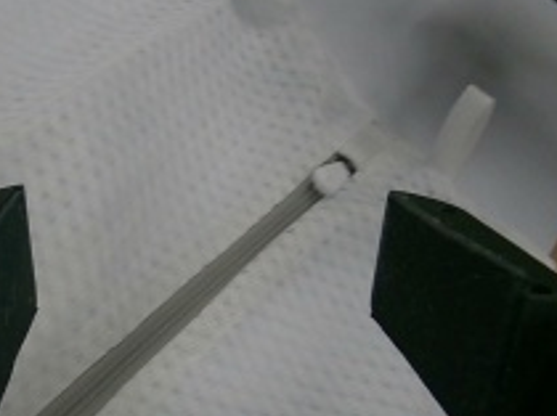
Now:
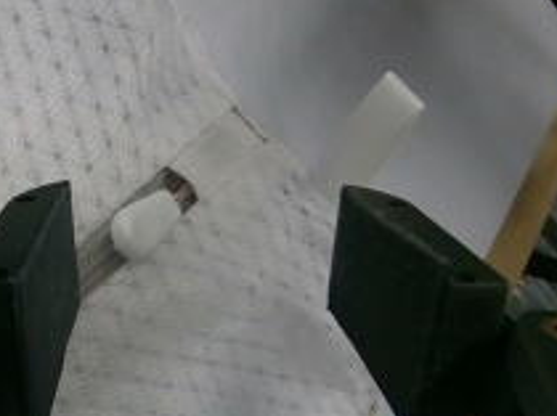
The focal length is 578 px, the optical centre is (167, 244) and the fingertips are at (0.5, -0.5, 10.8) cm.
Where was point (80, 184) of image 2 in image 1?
[293, 156]
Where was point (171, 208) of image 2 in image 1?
[344, 172]
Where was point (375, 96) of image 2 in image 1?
[463, 101]
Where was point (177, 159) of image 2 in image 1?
[343, 148]
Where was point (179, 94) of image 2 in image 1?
[342, 112]
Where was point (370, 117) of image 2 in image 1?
[460, 114]
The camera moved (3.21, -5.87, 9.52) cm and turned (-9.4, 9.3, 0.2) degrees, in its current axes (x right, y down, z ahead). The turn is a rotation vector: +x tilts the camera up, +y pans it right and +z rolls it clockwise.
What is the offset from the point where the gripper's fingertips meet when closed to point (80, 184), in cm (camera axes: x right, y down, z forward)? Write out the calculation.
Same point in image 1: (293, 156)
Lens distortion: small
Corrected for the turn = (293, 156) rotated by (9.4, -9.3, -0.2) degrees = (200, 58)
Disparity in y = 58 − 184 = -126 px
Pixels from centre = 58 − 244 = -186 px
Depth = (focal length × move down − pixels from centre × move ahead) ÷ disparity = (578 × (-5.87) − (-186) × 9.52) ÷ (-126) = (-3392.86 − (-1770.72)) ÷ (-126) = -1622.14 ÷ (-126) = 12.9 cm
Right of the camera = (x − centre x) × depth ÷ focal length = (80 − 167) × 12.9 ÷ 578 = -1.9 cm
Down from the camera = (y − centre y) × depth ÷ focal length = (184 − 244) × 12.9 ÷ 578 = -1.3 cm
From the fingertips = (right, down, depth) − fingertips = (-1.9, -1.3, 12.9) − (0.5, -0.5, 10.8) = (-2.4, -0.8, 2.1) cm
If I closed now, would that point be between the fingertips? no
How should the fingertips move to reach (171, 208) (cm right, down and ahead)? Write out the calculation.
Same point in image 1: (344, 172)
Lens distortion: small
Corrected for the turn = (344, 172) rotated by (9.4, -9.3, -0.2) degrees = (249, 77)
Disparity in y = 77 − 208 = -131 px
Pixels from centre = 77 − 244 = -167 px
Depth = (focal length × move down − pixels from centre × move ahead) ÷ disparity = (578 × (-5.87) − (-167) × 9.52) ÷ (-131) = (-3392.86 − (-1589.84)) ÷ (-131) = -1803.02 ÷ (-131) = 13.8 cm
Right of the camera = (x − centre x) × depth ÷ focal length = (171 − 167) × 13.8 ÷ 578 = 0.1 cm
Down from the camera = (y − centre y) × depth ÷ focal length = (208 − 244) × 13.8 ÷ 578 = -0.9 cm
From the fingertips = (right, down, depth) − fingertips = (0.1, -0.9, 13.8) − (0.5, -0.5, 10.8) = (-0.4, -0.4, 3.0) cm
If I closed now, would that point be between the fingertips? no
